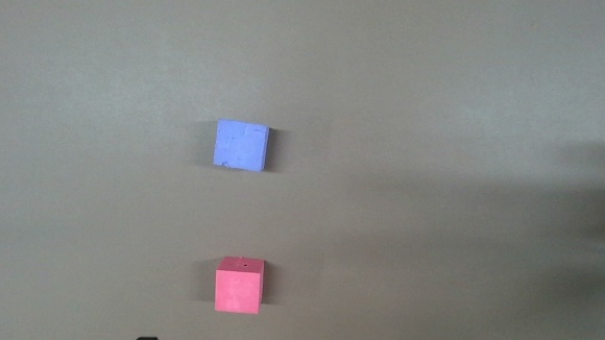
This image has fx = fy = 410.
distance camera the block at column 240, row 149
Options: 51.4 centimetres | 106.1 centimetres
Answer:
51.4 centimetres
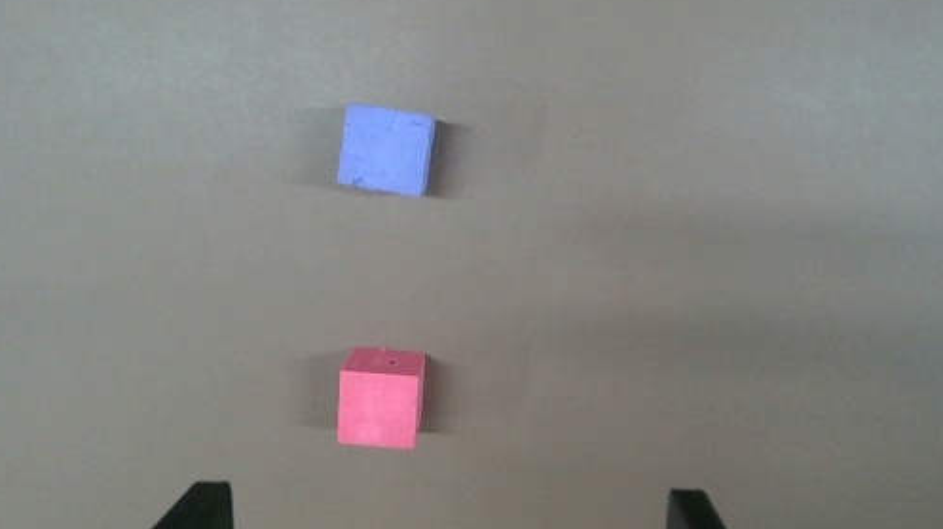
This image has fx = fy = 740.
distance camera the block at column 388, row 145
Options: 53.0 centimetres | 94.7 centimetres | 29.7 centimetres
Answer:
53.0 centimetres
